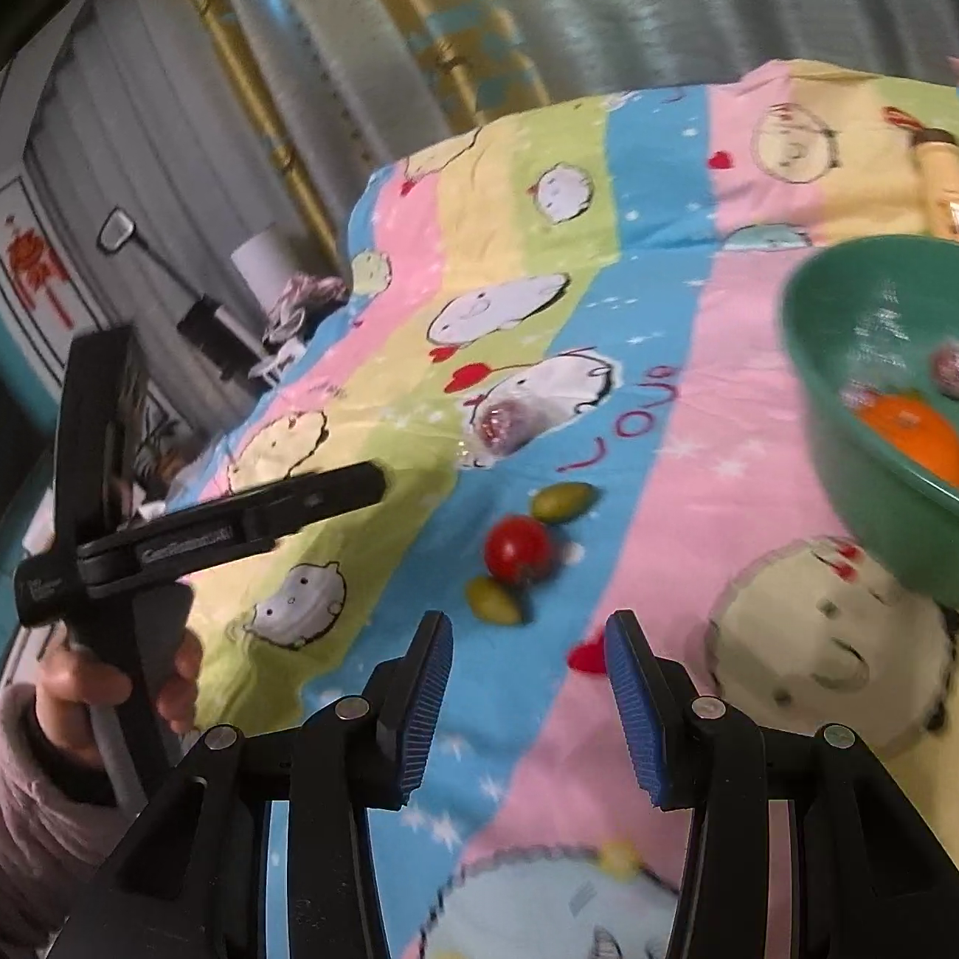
the small red tomato at x=521, y=551 breadth:
3.2 cm
distance camera to the small red tomato at x=521, y=551:
19.7 cm
